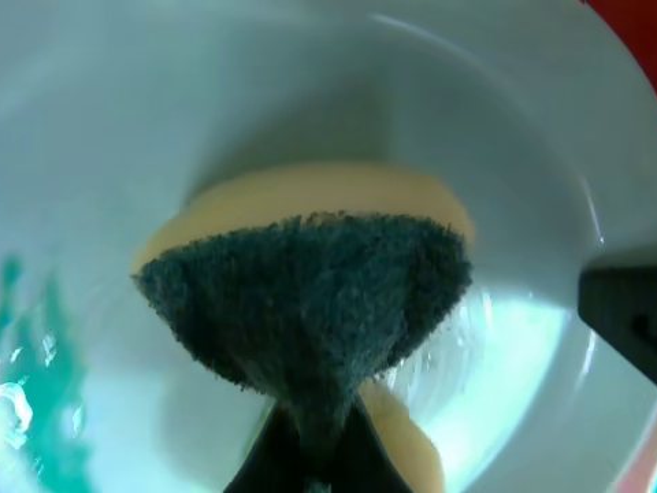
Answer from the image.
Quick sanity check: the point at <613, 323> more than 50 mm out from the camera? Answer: yes
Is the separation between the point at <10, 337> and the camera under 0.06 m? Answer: no
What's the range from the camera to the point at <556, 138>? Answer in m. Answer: 0.109
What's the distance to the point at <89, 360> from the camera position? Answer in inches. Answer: 3.8
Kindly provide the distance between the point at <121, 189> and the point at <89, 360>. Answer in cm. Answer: 3.9
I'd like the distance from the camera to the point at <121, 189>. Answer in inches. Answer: 3.4
